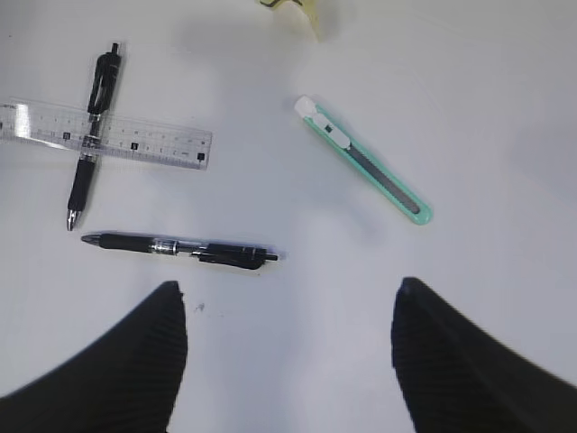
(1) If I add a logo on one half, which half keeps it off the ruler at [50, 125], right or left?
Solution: Right
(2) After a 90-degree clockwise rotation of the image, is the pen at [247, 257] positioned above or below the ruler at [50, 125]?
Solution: Below
